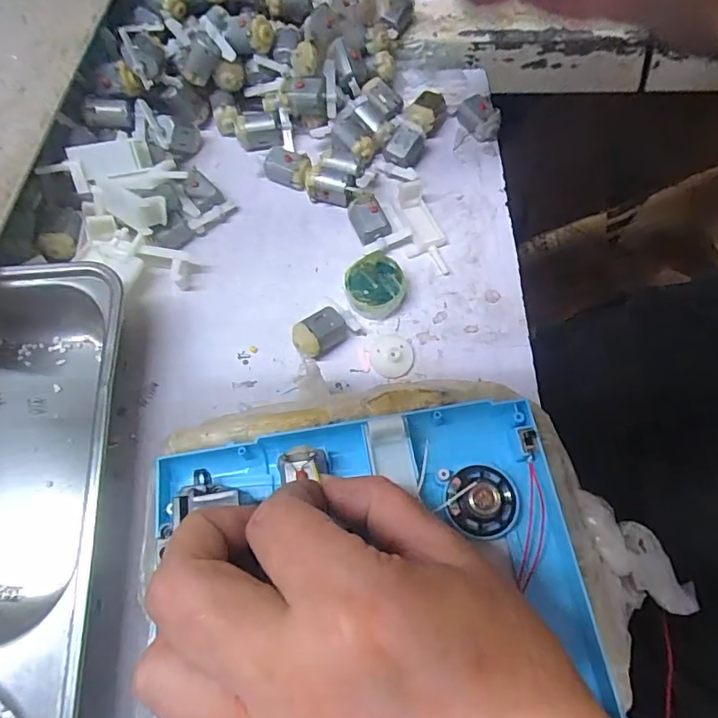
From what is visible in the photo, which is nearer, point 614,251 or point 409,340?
point 409,340

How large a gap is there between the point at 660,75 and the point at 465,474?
363 millimetres

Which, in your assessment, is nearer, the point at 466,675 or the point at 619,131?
the point at 466,675

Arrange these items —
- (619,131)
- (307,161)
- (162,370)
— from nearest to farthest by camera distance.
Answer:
1. (162,370)
2. (307,161)
3. (619,131)

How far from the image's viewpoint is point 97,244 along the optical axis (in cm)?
28.7

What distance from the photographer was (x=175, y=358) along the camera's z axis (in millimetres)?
275

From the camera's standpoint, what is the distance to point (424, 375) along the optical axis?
0.273 metres

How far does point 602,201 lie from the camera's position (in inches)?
24.28

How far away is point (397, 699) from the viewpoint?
0.402 feet

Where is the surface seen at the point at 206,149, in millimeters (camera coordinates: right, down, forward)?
(-99, -136, 329)

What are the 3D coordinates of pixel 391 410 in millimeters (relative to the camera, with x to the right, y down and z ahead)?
(14, 23, 223)

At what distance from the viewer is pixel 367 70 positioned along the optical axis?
12.84 inches

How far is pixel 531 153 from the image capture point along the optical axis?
0.551 meters

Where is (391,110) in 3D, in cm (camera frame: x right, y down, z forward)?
(2.1, -16.1, 32.6)

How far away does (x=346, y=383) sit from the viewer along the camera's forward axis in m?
0.271

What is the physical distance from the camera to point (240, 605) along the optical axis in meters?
0.132

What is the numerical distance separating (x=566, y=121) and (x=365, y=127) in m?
0.305

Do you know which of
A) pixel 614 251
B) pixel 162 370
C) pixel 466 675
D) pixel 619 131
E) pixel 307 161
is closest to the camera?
pixel 466 675

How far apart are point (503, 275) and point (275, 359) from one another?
140mm

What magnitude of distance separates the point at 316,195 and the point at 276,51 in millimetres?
93

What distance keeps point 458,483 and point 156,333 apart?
181 millimetres

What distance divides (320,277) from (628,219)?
1.532 feet

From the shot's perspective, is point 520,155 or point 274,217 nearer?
point 274,217
